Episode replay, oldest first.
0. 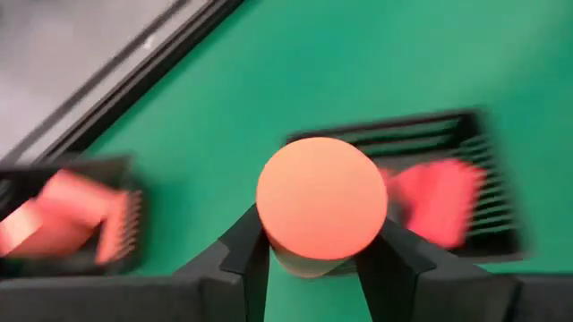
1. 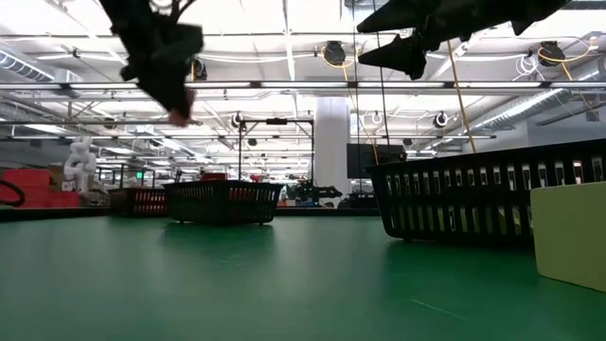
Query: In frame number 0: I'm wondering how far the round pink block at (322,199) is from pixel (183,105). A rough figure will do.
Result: around 30 cm
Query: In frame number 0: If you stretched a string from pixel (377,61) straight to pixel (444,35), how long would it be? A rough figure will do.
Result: around 7 cm
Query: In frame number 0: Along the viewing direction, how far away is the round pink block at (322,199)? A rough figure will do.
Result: around 7 cm
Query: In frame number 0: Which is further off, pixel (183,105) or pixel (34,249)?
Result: pixel (183,105)
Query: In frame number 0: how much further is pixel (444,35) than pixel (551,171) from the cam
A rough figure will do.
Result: around 5 cm
